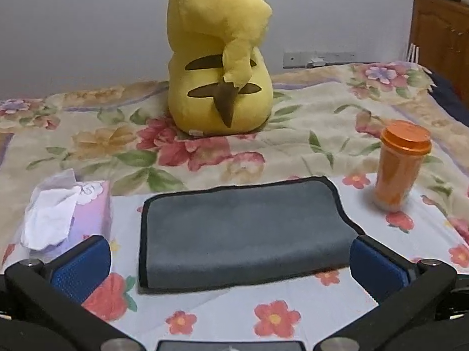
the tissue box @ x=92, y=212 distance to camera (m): 0.47
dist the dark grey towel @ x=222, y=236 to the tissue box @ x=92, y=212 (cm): 18
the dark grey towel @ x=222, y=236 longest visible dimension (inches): 12
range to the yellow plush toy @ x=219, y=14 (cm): 68
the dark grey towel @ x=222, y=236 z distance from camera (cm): 50
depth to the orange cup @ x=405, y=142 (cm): 50
